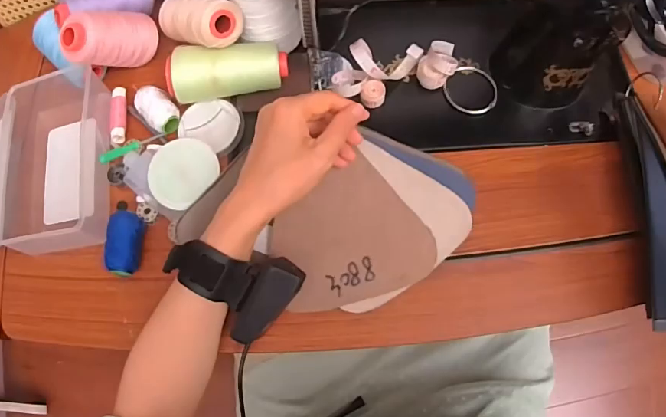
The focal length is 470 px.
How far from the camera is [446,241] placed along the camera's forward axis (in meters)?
0.377

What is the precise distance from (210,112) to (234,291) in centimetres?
18.2

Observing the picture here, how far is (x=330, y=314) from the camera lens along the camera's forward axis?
367mm

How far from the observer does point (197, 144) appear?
1.301ft

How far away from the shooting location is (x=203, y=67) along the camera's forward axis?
394 mm

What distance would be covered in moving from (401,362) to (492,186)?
31.9 centimetres

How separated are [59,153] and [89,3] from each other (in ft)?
0.517

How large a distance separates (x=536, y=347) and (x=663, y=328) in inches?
10.55

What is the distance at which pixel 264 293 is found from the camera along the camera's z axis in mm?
336

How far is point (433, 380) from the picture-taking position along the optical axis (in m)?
0.597

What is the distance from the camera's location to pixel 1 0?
48.0 centimetres

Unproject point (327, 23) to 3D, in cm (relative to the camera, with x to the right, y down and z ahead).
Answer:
(-0.4, -14.9, 36.2)

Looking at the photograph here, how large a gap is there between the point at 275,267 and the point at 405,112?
24.5 centimetres

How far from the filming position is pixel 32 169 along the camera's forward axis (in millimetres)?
420

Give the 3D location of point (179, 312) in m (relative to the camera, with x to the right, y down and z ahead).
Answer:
(-0.109, 0.076, 0.320)

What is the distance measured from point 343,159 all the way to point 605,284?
264 millimetres

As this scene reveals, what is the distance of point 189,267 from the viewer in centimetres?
31.7

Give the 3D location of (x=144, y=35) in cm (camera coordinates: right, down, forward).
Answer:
(-18.7, -16.9, 41.7)
